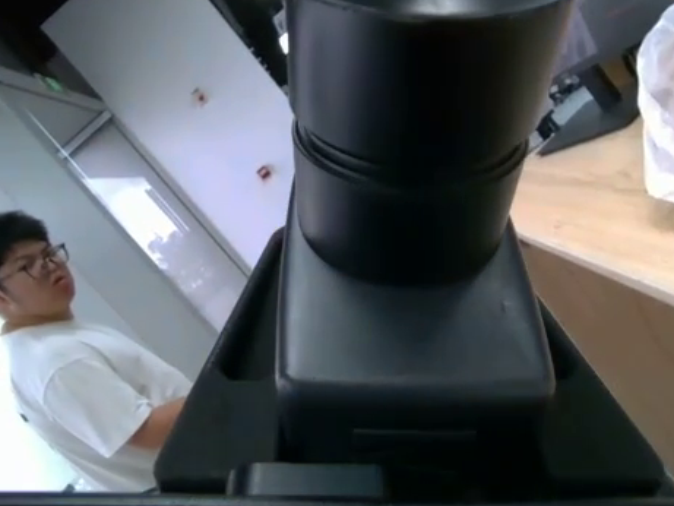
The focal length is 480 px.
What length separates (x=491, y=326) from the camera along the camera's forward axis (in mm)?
73

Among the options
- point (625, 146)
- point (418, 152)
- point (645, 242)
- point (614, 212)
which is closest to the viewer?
point (418, 152)

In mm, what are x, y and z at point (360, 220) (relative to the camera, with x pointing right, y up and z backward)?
(3, 5, -72)

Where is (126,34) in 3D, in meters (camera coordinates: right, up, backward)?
(-1.615, 1.677, -3.732)

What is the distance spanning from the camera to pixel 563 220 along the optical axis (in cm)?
71.7

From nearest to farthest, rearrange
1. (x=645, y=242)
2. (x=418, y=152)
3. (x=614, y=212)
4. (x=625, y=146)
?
(x=418, y=152), (x=645, y=242), (x=614, y=212), (x=625, y=146)

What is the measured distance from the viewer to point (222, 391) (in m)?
0.08

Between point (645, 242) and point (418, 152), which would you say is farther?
point (645, 242)

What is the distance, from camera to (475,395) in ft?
0.22

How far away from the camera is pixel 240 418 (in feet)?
0.25

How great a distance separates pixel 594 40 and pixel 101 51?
3818 millimetres

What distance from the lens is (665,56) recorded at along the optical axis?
50.6 centimetres

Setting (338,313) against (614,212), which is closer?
(338,313)

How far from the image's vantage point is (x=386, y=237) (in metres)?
0.07

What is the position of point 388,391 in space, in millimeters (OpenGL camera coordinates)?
(7, -19, -67)

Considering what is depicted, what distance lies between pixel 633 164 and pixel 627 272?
0.28 meters

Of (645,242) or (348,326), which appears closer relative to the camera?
(348,326)

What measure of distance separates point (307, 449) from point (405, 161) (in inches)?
1.75

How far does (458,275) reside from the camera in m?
0.08

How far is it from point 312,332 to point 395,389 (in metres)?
0.01

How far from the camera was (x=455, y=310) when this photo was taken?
0.247ft

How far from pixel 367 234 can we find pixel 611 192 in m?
0.70
